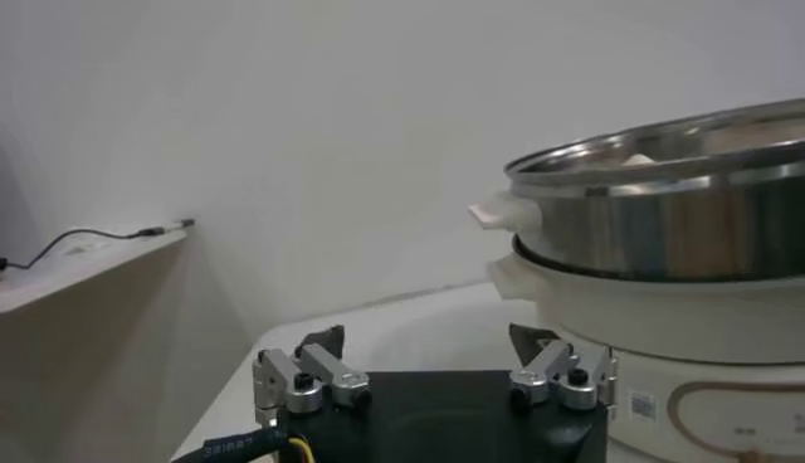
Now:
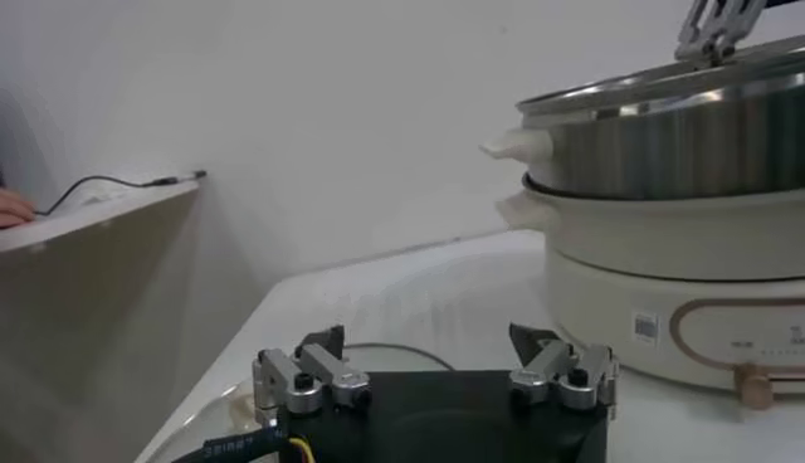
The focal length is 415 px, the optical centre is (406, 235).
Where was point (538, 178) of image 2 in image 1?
[529, 243]
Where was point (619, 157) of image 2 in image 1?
[609, 236]
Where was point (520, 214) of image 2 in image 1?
[510, 282]
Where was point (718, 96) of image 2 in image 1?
[706, 183]
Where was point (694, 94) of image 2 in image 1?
[682, 180]
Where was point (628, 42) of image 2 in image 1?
[612, 93]
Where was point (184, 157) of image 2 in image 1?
[172, 207]
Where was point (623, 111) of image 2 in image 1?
[611, 191]
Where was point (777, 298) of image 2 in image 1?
[778, 385]
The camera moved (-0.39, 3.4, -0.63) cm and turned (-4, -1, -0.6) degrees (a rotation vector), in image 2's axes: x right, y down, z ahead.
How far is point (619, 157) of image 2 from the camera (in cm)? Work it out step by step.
Same point in image 1: (609, 236)
Lens distortion: small
Corrected for the turn = (609, 236) rotated by (4, 1, 0.6) degrees = (619, 209)
Shift in y = 209 − 157 = 52 px
Pixels from centre = 209 − 235 = -26 px
Depth = (focal length × move down − pixels from centre × move ahead) ÷ shift = (415 × 3.4 − (-26) × (-0.63)) ÷ 52 = (1411 − 16.38) ÷ 52 = 1394.62 ÷ 52 = 26.8 cm
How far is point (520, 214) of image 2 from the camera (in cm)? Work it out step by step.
Same point in image 1: (510, 282)
Lens distortion: small
Corrected for the turn = (510, 282) rotated by (4, 1, 0.6) degrees = (517, 254)
Shift in y = 254 − 214 = 40 px
Pixels from centre = 254 − 235 = 19 px
Depth = (focal length × move down − pixels from centre × move ahead) ÷ shift = (415 × 3.4 − 19 × (-0.63)) ÷ 40 = (1411 − (-11.97)) ÷ 40 = 1422.97 ÷ 40 = 35.6 cm
